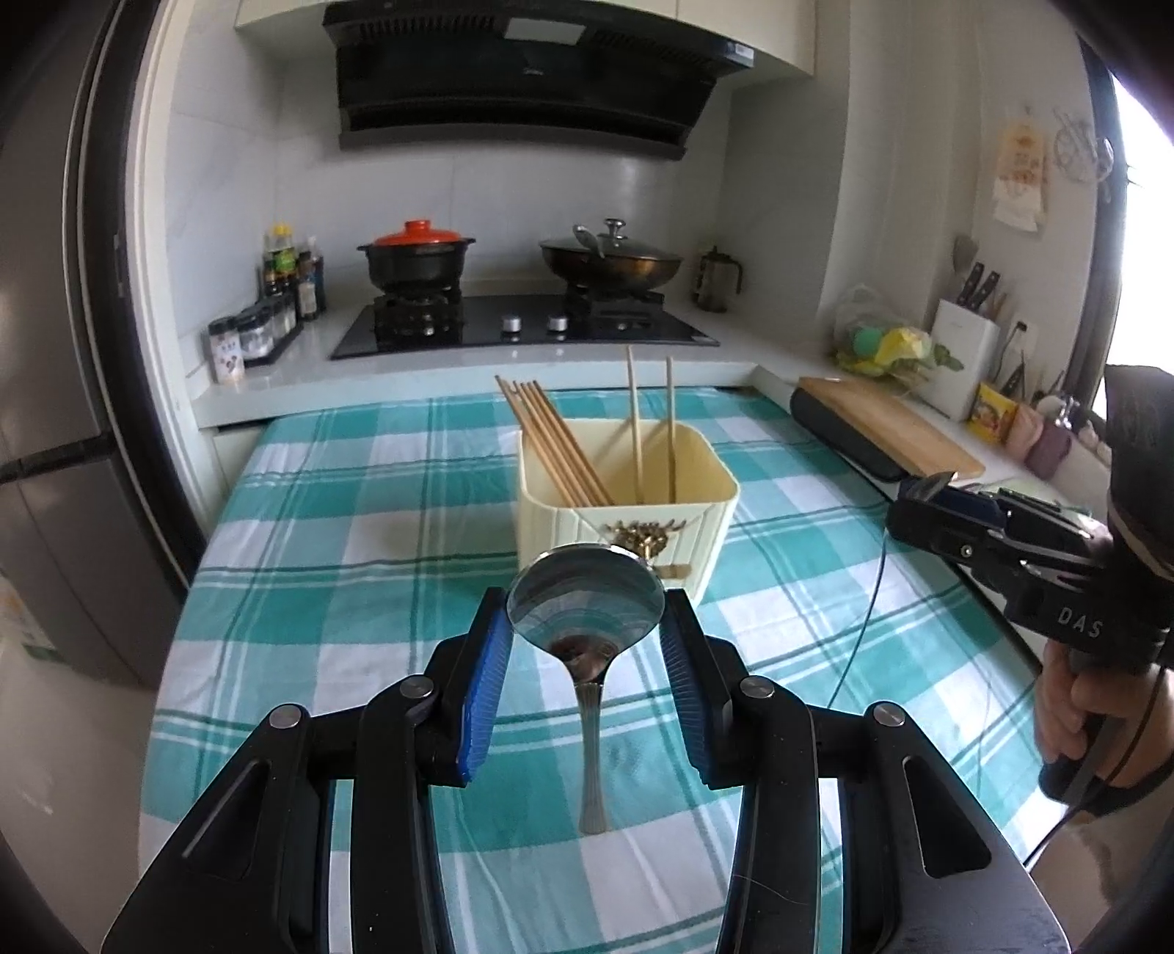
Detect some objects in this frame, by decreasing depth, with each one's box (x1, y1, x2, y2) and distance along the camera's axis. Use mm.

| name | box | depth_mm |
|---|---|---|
| metal kettle | [692, 246, 743, 313] | 1160 |
| black gas stove | [331, 288, 718, 360] | 835 |
| black pot | [358, 220, 475, 293] | 753 |
| spice jar | [236, 305, 275, 360] | 617 |
| wooden cutting board | [798, 377, 985, 478] | 566 |
| spice jar | [208, 316, 244, 384] | 549 |
| wooden chopstick | [516, 384, 594, 507] | 385 |
| wooden chopstick | [530, 381, 614, 506] | 384 |
| wooden chopstick | [496, 376, 581, 507] | 374 |
| cream plastic container | [515, 419, 740, 604] | 324 |

